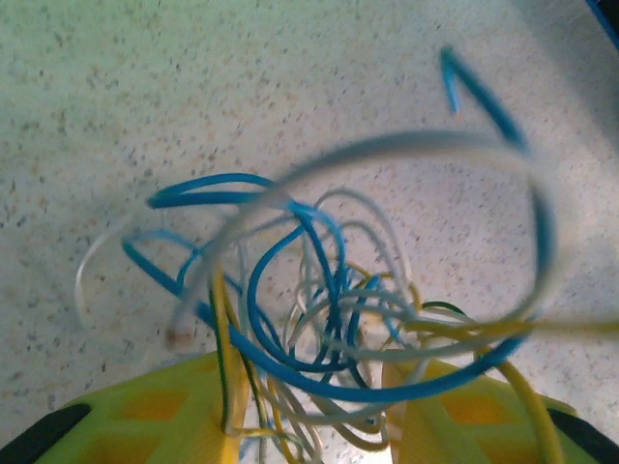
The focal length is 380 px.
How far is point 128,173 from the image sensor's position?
0.156 meters

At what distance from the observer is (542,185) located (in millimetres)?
283

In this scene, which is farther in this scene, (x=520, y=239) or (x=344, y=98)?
(x=520, y=239)

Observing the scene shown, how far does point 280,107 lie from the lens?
20.1 cm

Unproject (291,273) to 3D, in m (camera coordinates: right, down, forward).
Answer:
(-0.008, 0.019, 0.173)

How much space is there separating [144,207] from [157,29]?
0.094m

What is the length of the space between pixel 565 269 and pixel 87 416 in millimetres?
297

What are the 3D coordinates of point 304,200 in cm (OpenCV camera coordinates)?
(-0.3, -1.6, 19.0)

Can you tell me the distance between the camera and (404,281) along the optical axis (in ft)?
0.650

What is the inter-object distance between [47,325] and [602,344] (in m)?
0.321

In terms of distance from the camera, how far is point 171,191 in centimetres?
16.0

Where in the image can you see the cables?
(318, 309)

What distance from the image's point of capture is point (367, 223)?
0.658 ft

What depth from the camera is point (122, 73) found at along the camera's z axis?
168 mm

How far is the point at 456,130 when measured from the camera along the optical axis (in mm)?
261

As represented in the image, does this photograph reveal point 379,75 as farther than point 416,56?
No

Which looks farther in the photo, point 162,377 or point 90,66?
point 90,66

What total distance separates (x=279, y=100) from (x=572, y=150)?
274mm
